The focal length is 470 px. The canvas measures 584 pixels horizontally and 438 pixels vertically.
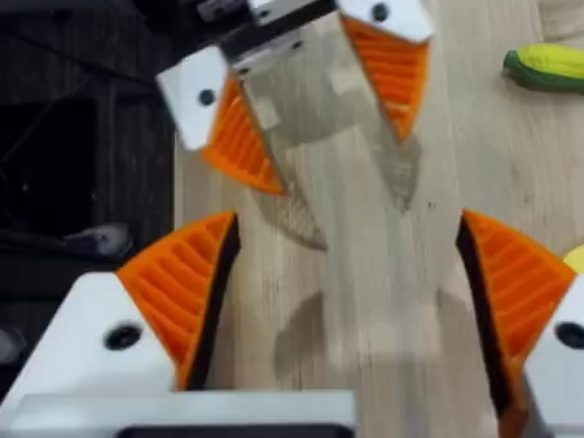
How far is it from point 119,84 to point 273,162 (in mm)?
1440

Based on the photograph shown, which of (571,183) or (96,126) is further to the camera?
(96,126)

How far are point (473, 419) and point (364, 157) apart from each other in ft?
0.795

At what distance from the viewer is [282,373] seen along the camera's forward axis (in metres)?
0.413

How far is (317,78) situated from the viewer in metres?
0.463

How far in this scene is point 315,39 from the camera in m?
0.472

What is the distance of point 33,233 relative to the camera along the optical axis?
1484 mm

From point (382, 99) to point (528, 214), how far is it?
213 millimetres

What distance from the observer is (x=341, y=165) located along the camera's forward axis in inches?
17.35

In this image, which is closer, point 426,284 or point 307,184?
point 426,284

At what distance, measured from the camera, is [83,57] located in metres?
1.611

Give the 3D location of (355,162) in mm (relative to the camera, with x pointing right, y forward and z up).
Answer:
(59, 438, 53)

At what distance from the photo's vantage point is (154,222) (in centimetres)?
142.6

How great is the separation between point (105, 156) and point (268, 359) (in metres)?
1.266

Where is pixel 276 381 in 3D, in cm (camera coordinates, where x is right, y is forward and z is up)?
(-1.3, 41.3, -14.0)

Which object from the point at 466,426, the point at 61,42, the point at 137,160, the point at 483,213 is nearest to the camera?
the point at 466,426

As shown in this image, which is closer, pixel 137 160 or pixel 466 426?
pixel 466 426

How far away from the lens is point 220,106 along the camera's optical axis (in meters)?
0.273

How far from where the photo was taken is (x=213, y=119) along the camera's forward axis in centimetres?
27.3

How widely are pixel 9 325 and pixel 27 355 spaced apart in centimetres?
10.1

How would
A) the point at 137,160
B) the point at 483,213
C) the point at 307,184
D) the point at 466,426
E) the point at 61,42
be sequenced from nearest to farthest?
1. the point at 466,426
2. the point at 483,213
3. the point at 307,184
4. the point at 137,160
5. the point at 61,42

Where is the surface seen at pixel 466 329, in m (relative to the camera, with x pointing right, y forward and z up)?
(0.147, 0.389, -0.094)
